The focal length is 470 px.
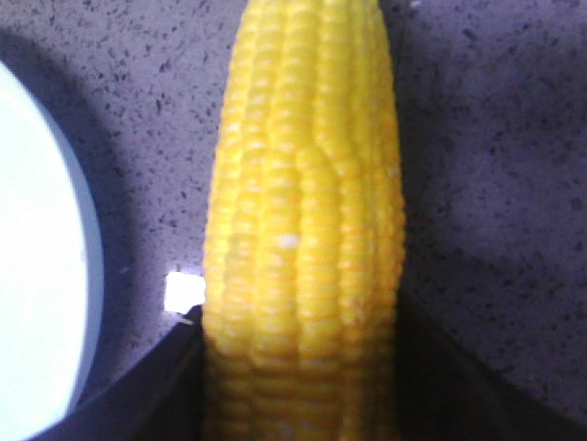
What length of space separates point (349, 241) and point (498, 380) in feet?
0.116

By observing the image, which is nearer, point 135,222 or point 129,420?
point 129,420

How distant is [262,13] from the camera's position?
11.0cm

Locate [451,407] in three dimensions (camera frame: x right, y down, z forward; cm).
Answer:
(2.5, 3.0, 7.7)

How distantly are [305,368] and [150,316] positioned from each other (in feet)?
0.276

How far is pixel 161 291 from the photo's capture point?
0.157m

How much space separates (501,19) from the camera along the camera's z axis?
133 millimetres

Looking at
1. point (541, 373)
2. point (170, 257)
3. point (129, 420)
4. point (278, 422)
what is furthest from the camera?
point (170, 257)

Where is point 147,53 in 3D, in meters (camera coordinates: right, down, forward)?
(-0.049, -0.056, 0.159)

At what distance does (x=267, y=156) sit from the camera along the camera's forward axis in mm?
101

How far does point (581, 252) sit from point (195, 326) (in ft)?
0.335

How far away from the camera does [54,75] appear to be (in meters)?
0.167

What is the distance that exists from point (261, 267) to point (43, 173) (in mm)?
98

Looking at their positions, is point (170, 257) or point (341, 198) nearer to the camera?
point (341, 198)

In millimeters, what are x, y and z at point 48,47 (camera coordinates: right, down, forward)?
(-87, -61, 168)

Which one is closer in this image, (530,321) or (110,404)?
(110,404)

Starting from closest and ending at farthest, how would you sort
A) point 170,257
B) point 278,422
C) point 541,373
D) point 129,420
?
1. point 129,420
2. point 278,422
3. point 541,373
4. point 170,257

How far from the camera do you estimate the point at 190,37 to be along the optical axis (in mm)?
155

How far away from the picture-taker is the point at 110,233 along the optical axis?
162mm

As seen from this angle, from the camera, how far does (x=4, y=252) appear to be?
167 mm

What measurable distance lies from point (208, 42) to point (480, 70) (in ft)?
0.277

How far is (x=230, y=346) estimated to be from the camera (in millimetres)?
94
